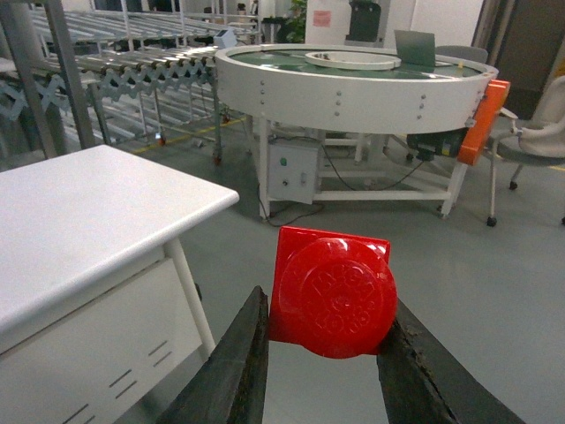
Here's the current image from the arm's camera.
What's the z-distance of the red block at (332, 291) from the camera? [cm] Round it. Spell it out.

eight centimetres

Tell me which of point (94, 226) and point (116, 400) sits nearer to the lens.

point (94, 226)

Guess how far point (176, 319) is from the lens. [cm] Round it. Spell it out.

eighty-three centimetres

How far off is the red block at (332, 291) from point (94, 226)? [cm] Round it. Spell it out.

sixty-three centimetres

How much distance separates the camera from point (64, 277)? [cm] Round it. Spell it out.

forty-nine centimetres

